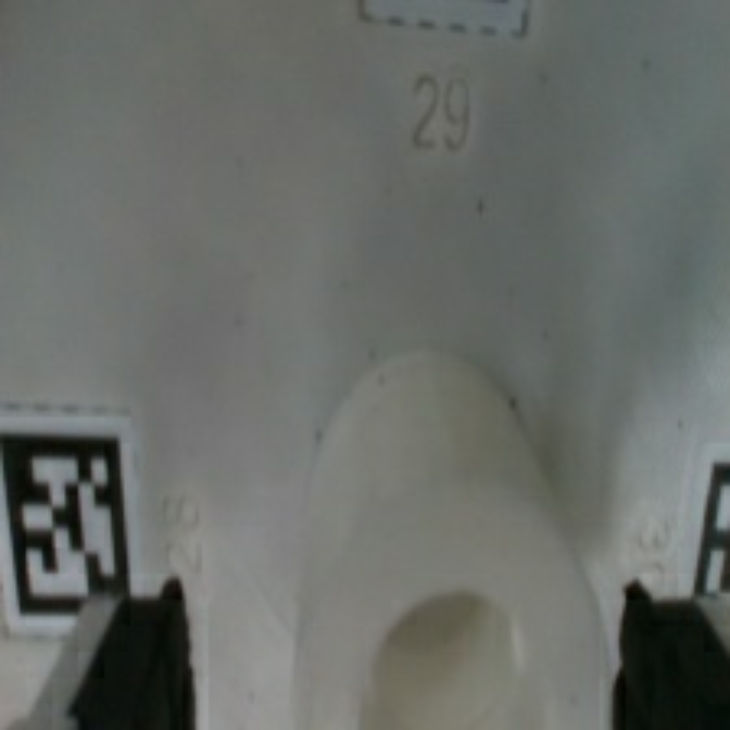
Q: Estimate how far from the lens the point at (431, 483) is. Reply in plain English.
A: 6.6 cm from the camera.
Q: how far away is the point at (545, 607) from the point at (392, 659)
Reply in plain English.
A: Somewhere around 3.3 cm.
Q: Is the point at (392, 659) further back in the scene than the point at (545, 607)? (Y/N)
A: Y
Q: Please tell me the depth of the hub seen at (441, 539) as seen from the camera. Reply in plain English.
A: 6.6 cm or so.
